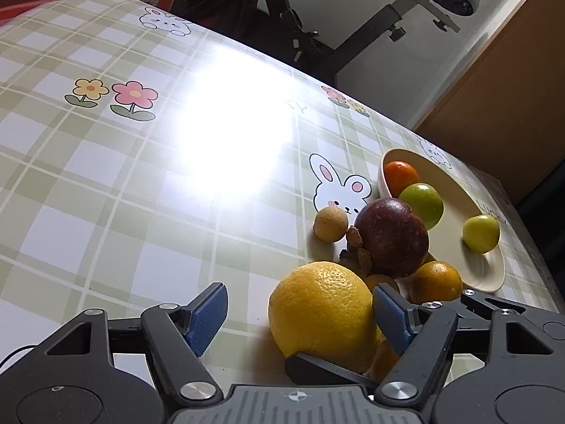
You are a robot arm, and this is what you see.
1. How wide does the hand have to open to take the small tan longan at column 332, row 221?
About 2.5 centimeters, judging by the image.
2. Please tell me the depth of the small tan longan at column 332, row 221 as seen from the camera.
The depth is 24.2 centimeters.
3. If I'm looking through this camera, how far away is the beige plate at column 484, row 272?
Roughly 34.0 centimeters.
